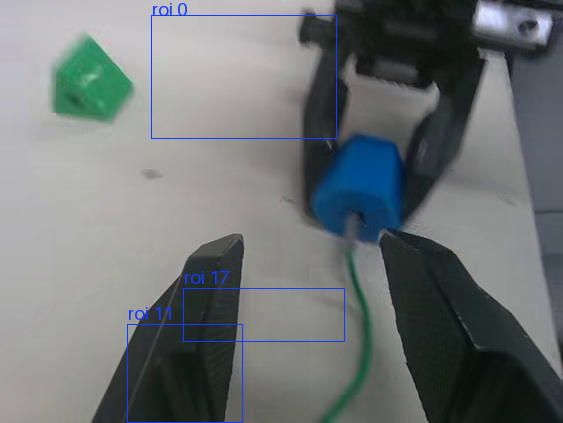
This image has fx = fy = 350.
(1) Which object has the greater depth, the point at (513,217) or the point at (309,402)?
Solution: point at (513,217)
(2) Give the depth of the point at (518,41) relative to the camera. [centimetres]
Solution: 11.0
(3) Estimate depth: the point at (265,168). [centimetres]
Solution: 15.7
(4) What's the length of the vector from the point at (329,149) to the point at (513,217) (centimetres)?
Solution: 8.3
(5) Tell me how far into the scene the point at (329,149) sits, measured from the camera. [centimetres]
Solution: 13.3
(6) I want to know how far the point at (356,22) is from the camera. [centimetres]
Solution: 13.5
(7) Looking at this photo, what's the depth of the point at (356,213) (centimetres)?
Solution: 12.4
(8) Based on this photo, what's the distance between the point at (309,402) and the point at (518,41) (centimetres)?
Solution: 12.9
